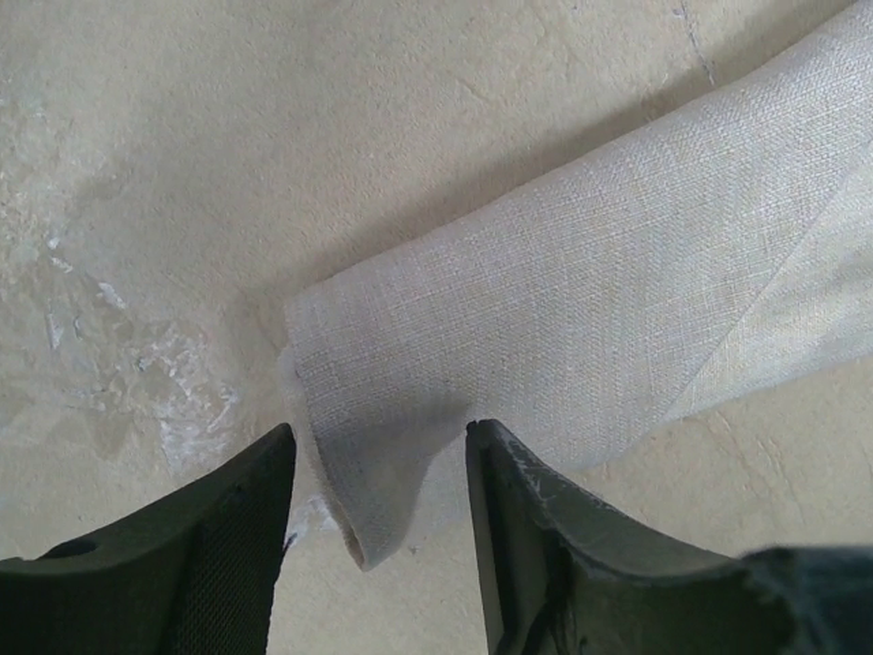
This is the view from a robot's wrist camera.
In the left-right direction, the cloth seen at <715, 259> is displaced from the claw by 8.7 cm to the right.
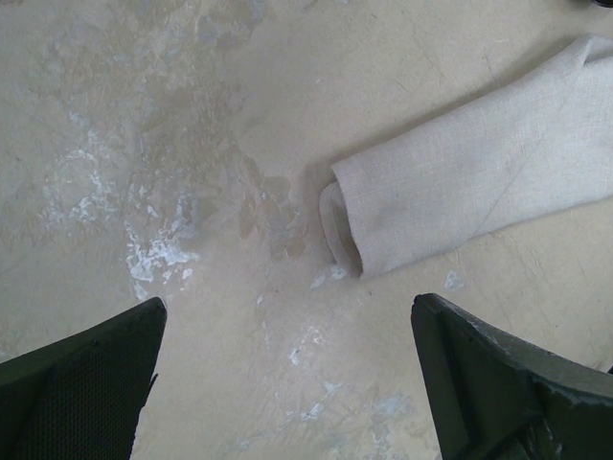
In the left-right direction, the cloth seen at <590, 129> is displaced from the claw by 20.3 cm to the right.
